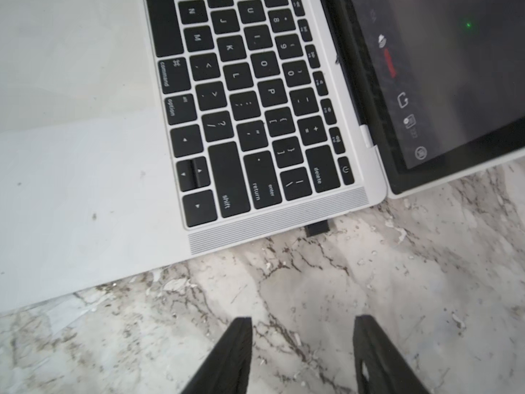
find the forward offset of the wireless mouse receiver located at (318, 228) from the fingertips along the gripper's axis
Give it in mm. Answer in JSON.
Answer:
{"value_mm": 55}
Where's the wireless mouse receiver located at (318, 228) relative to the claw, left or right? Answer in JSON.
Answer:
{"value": "right"}
